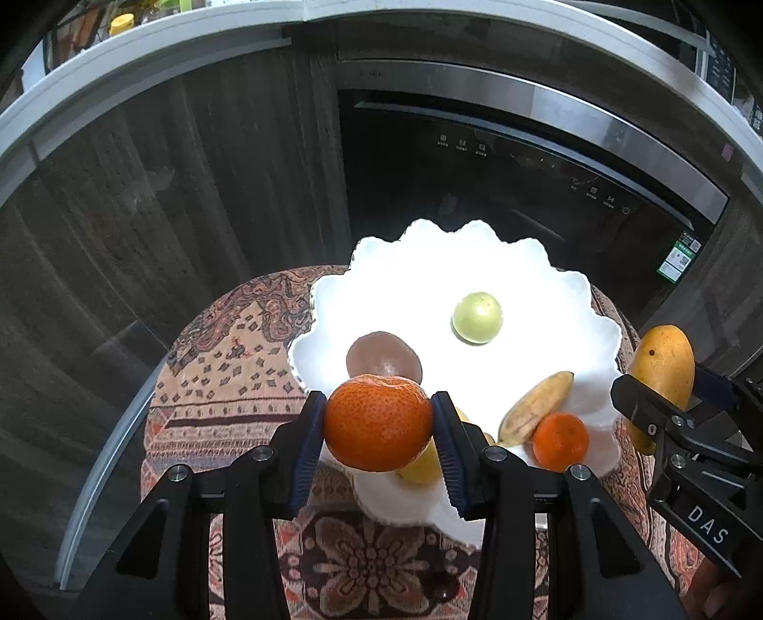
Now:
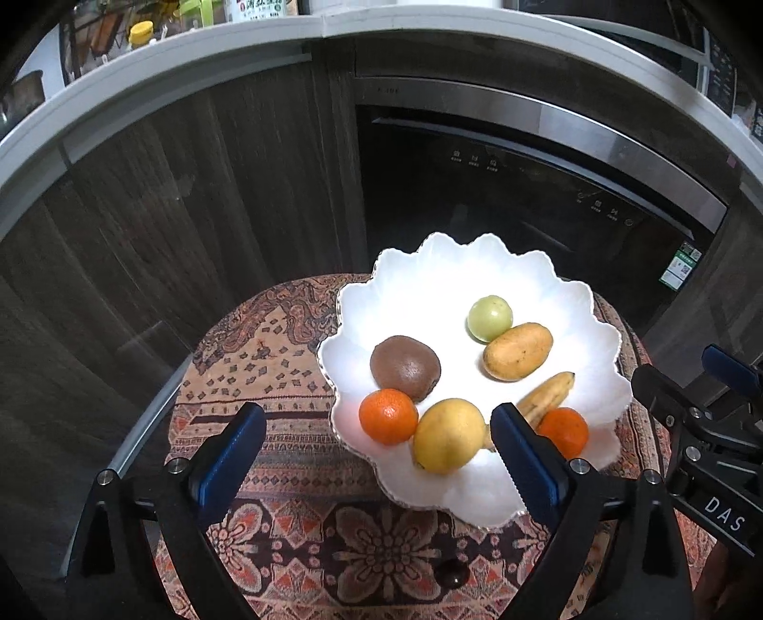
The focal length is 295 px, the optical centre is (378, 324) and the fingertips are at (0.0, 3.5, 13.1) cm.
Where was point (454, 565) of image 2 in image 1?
[443, 578]
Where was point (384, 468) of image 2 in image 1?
[360, 480]
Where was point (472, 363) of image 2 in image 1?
[458, 365]
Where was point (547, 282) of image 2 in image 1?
[541, 272]
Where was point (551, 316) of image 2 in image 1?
[547, 309]
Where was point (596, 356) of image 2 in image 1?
[595, 352]
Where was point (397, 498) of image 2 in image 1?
[374, 511]
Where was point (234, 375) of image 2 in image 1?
[208, 375]
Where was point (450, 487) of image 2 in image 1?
[436, 501]
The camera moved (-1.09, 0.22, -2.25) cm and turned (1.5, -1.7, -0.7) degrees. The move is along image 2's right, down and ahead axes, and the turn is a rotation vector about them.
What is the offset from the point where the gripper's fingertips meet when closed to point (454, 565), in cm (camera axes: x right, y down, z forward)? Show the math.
Match in image 1: (443, 578)
Lens distortion: too large to triangulate
Depth ~ 17.7 cm
Right of the camera ~ 6.4 cm
Down from the camera ~ 20.0 cm
Offset = (right, down, depth) - fingertips = (6.4, 20.0, 17.7) - (0.0, 3.5, 13.1) = (6.4, 16.5, 4.6) cm
Between the fingers? no
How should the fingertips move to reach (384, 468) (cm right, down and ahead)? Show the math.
Match in image 1: (360, 480)
Lens distortion: too large to triangulate
Depth ~ 18.8 cm
Right of the camera ~ 0.4 cm
Down from the camera ~ 10.0 cm
Offset = (right, down, depth) - fingertips = (0.4, 10.0, 18.8) - (0.0, 3.5, 13.1) = (0.4, 6.5, 5.7) cm
Between the fingers? no
